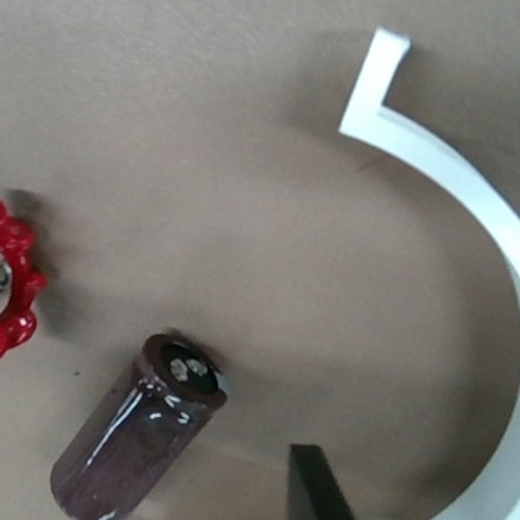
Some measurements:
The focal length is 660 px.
Starting from the centre of the picture, which direction leads toward the dark shiny cylindrical capacitor, left or right?
A: left
B: right
A
Splitting the image down the middle and listing items per half, on which half's list, left or right, does the dark shiny cylindrical capacitor not appear?
A: right
B: left
A
